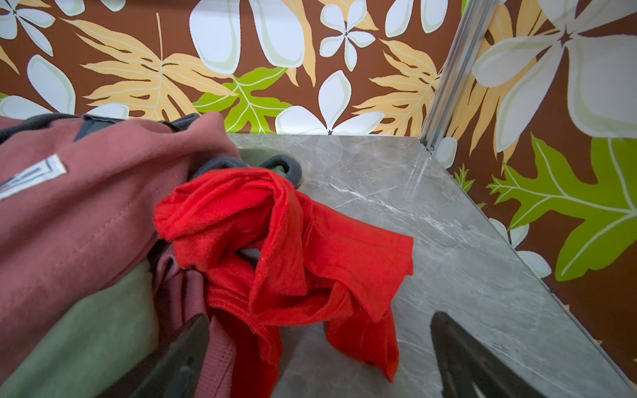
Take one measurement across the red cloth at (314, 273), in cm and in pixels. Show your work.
Real span ~ 17.4 cm
Edges: (206, 288), (412, 261)
Apparent span = sqrt((412 - 206)**2 + (288 - 261)**2) = 208 px
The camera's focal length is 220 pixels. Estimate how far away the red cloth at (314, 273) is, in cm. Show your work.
Depth = focal length * real span / apparent span = 220 * 17.4 / 208 = 18.4 cm
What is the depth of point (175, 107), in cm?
43.2
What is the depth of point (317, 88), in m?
0.43
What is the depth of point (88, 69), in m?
0.38
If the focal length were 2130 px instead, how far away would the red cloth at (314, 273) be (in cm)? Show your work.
Depth = focal length * real span / apparent span = 2130 * 17.4 / 208 = 178.2 cm
